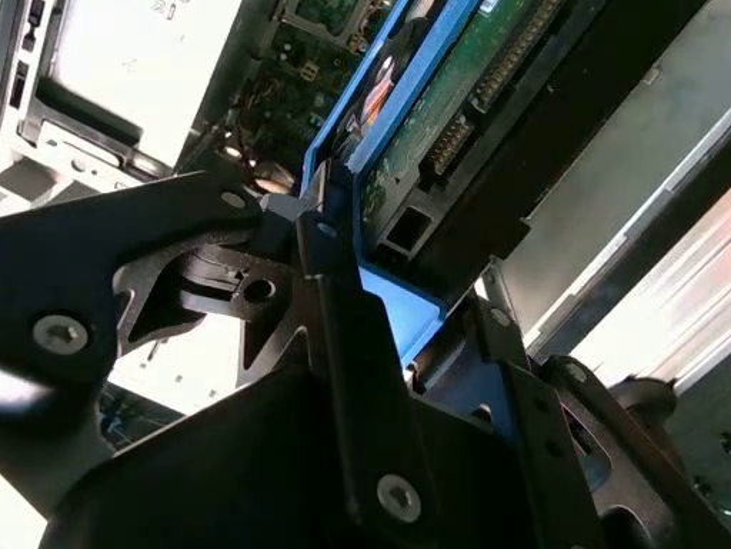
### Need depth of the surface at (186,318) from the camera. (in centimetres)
10.6 cm

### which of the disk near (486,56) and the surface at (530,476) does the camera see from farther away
the disk near (486,56)

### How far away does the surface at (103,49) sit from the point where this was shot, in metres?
0.277 m

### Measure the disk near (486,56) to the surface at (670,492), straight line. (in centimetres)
9.0 cm

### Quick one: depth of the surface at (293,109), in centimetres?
43.0 cm

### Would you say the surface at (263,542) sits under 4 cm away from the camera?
no

